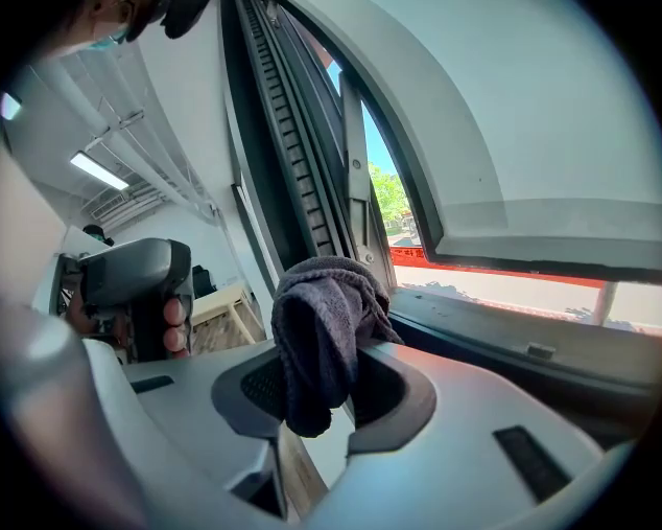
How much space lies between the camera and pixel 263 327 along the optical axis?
1.91 meters

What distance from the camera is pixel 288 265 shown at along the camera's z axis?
0.15 m

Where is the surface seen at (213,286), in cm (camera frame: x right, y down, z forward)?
(-247.3, 47.5, 286.3)

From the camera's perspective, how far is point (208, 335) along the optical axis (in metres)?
2.07

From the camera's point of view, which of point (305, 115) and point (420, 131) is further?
point (420, 131)

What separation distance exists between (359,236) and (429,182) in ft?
0.44

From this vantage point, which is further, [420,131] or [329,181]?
[420,131]

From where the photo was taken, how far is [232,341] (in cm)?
183.8

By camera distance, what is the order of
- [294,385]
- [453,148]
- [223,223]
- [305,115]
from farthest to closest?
[223,223]
[453,148]
[305,115]
[294,385]

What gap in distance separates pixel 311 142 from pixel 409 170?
12.3 cm

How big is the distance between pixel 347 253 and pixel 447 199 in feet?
0.56

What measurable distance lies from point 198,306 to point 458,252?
5.472ft

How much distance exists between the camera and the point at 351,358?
0.08m

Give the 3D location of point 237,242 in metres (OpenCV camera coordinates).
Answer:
(-1.620, -0.393, 2.482)

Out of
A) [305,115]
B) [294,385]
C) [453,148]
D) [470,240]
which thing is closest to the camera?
[294,385]

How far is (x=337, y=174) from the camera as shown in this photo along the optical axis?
15.1cm

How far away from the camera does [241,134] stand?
0.379ft

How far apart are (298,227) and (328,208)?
0.114 feet

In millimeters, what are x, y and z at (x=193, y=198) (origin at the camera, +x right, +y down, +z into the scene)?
(-2108, -1015, 1845)

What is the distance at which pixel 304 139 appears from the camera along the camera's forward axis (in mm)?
111

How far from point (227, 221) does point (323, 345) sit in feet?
9.94

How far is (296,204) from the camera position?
132 millimetres

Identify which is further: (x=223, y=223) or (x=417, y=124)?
(x=223, y=223)
